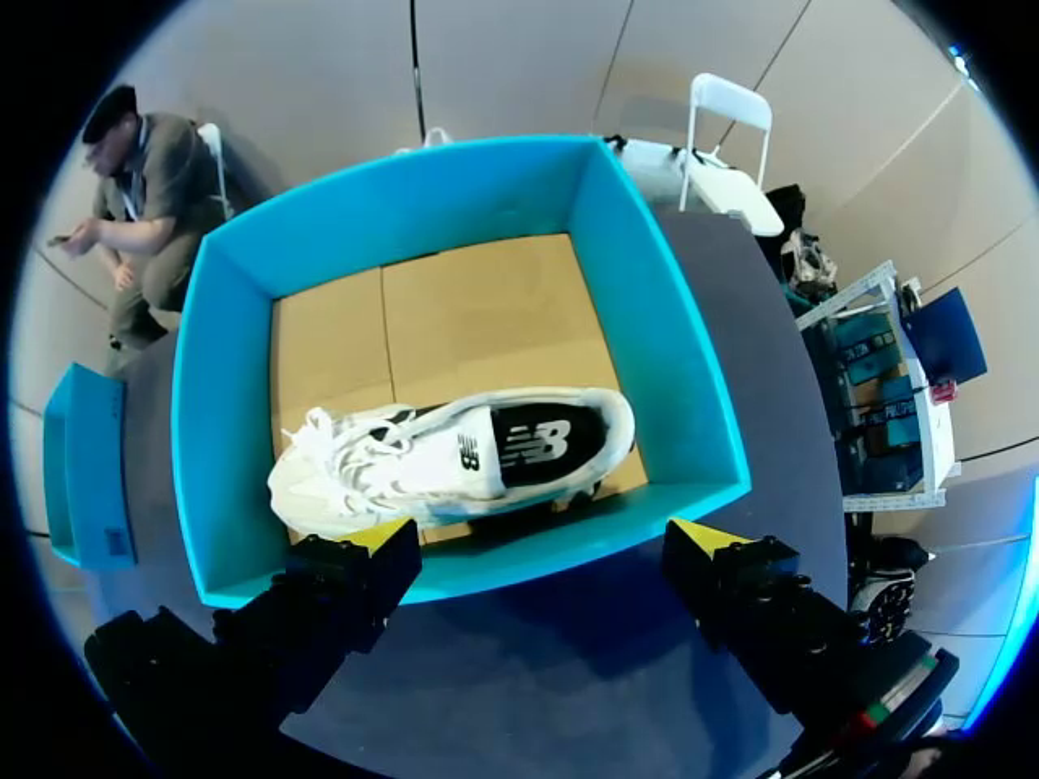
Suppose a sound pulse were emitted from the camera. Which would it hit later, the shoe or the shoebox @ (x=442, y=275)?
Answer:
The shoebox
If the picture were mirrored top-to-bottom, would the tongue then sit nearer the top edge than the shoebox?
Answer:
Yes
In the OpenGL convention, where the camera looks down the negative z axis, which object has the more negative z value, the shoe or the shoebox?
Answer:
The shoebox
